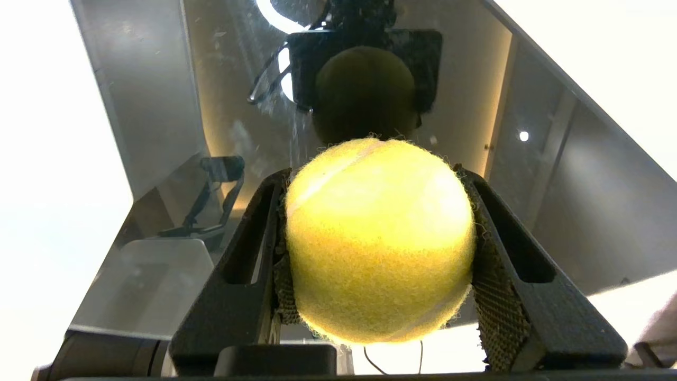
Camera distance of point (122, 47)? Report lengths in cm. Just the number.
13.6

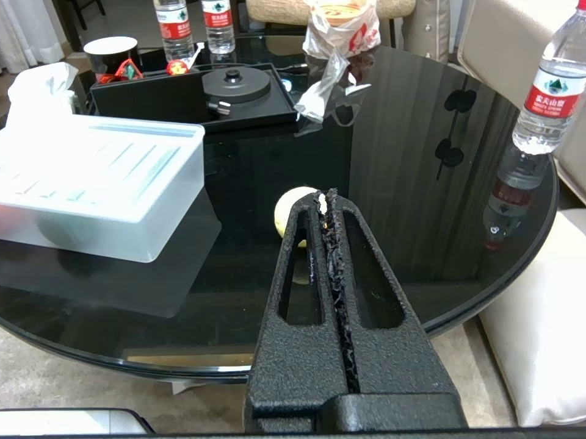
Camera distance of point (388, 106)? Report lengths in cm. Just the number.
70.6

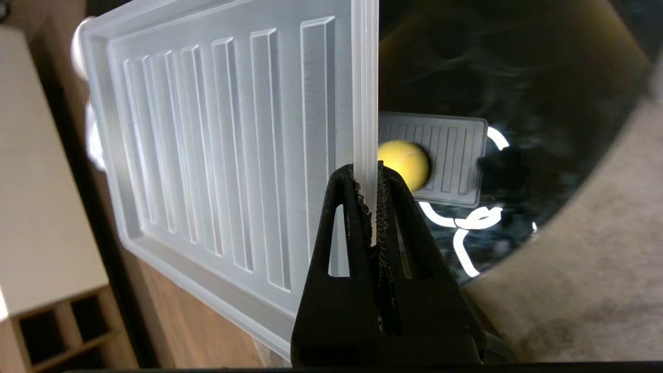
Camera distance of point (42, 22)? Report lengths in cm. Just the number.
164.2

